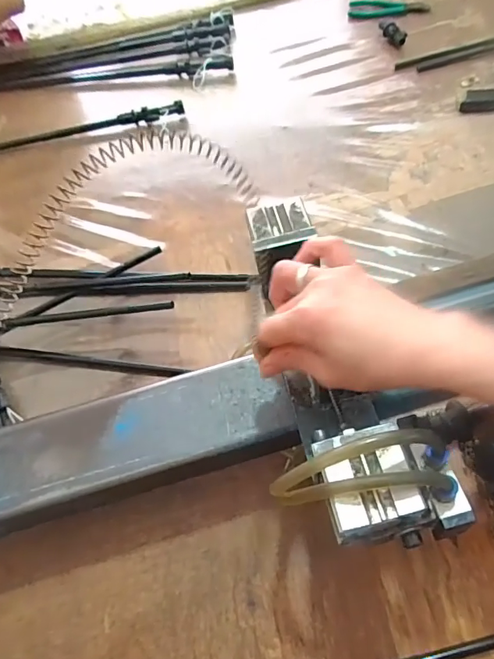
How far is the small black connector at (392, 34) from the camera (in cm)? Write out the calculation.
Opposite edges: (380, 21), (404, 44)
Physical span ≈ 5.8 cm
Apparent span = sqrt((404 - 380)^2 + (44 - 21)^2) = 33 px
Focal length ≈ 460 px
Distance = focal length * physical span / apparent span = 460 * 5.8 / 33 = 80.8 cm
